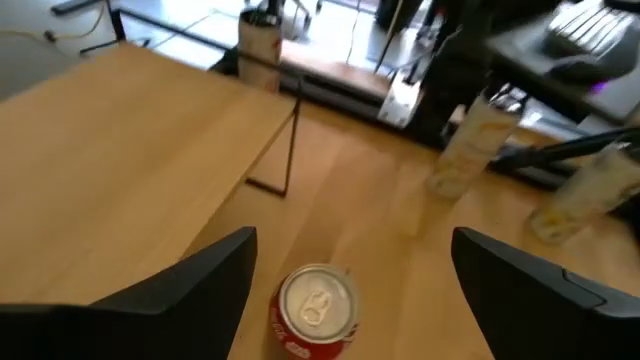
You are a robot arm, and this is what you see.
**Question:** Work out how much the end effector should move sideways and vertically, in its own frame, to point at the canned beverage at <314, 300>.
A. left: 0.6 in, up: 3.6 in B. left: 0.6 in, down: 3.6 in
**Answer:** B

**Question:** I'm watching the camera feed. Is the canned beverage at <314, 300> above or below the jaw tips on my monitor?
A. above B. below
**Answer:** B

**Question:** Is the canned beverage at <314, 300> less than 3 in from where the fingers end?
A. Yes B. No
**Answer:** B

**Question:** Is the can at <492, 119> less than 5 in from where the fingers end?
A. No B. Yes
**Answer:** A

